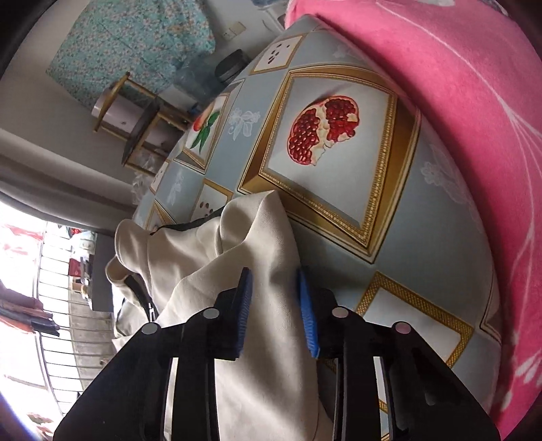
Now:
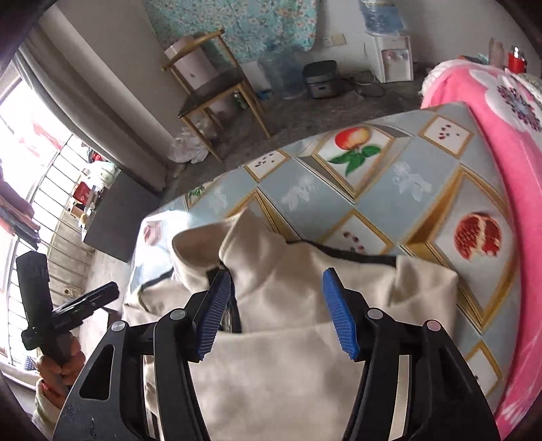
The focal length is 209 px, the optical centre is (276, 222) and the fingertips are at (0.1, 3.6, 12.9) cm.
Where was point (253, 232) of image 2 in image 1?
[126, 235]
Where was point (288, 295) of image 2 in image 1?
[165, 277]
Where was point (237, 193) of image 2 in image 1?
[146, 211]
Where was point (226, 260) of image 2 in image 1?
[126, 265]
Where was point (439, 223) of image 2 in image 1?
[270, 144]
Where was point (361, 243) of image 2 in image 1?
[210, 206]
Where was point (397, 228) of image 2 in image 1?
[234, 174]
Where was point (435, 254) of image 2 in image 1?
[270, 180]
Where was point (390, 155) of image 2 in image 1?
[226, 111]
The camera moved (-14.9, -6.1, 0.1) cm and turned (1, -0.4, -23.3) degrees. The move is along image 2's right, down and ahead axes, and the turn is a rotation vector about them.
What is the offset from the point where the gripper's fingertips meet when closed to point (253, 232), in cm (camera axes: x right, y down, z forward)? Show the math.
In image 1: (126, 235)
Lens distortion: too large to triangulate
Estimated depth ≈ 20.7 cm
Right of the camera ≈ -2.4 cm
Down from the camera ≈ 1.1 cm
From the fingertips = (right, down, depth) - fingertips = (-2.4, 1.1, 20.7) - (0.1, 3.6, 12.9) = (-2.5, -2.5, 7.8) cm
Between the fingers? no
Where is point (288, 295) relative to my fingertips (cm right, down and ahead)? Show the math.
In image 1: (165, 277)
Lens distortion: too large to triangulate
Estimated depth ≈ 19.9 cm
Right of the camera ≈ 1.2 cm
Down from the camera ≈ 7.3 cm
From the fingertips = (right, down, depth) - fingertips = (1.2, 7.3, 19.9) - (0.1, 3.6, 12.9) = (1.1, 3.7, 7.0) cm
Between the fingers? no
